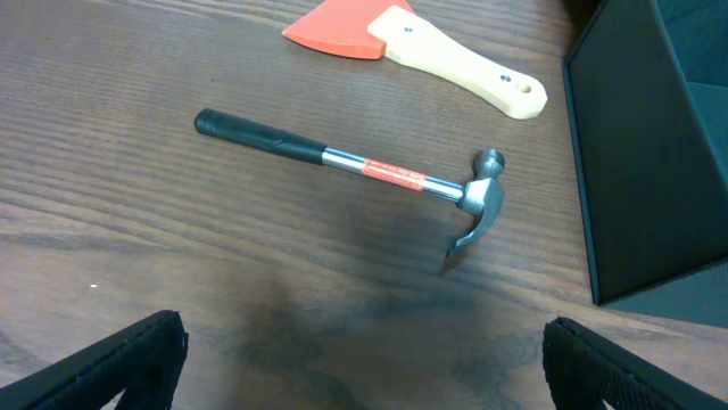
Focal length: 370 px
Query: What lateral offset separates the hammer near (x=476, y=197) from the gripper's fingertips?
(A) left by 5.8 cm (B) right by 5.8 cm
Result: B
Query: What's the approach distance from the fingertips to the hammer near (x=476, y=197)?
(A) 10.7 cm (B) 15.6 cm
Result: A
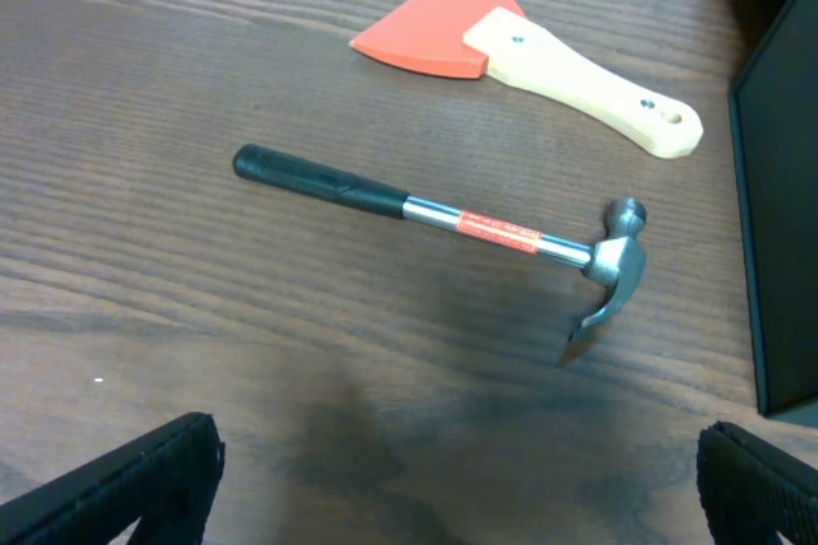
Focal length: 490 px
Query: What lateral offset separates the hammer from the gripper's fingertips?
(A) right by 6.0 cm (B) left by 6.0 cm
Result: A
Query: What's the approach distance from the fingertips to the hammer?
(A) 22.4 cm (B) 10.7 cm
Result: B
